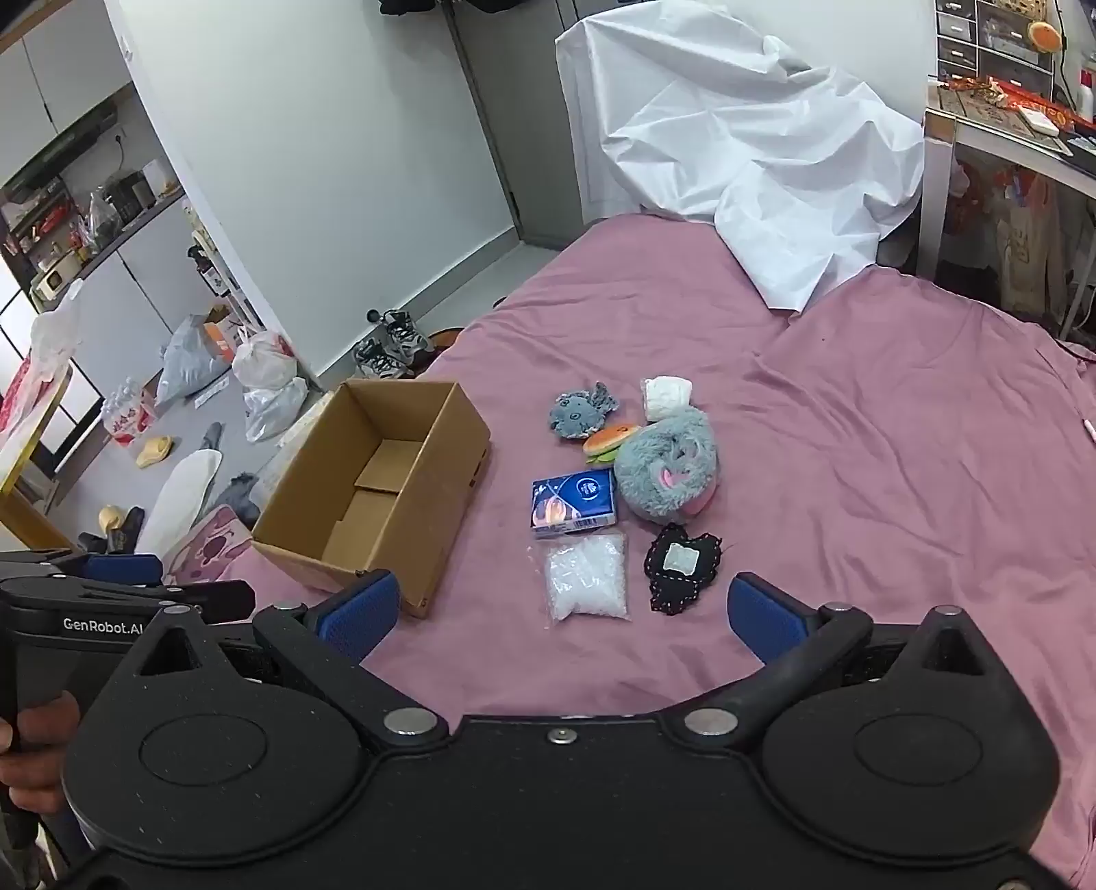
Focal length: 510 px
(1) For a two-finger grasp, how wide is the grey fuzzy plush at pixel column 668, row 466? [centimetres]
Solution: 7.8 cm
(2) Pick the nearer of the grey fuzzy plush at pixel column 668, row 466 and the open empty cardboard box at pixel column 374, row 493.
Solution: The grey fuzzy plush
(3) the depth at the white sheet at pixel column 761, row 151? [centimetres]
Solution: 68.3 cm
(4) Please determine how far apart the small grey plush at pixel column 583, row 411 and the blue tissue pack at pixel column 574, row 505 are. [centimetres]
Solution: 11.1 cm
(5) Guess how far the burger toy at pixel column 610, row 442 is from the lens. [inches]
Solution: 16.9 in
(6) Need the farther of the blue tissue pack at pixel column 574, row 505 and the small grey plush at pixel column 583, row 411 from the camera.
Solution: The small grey plush
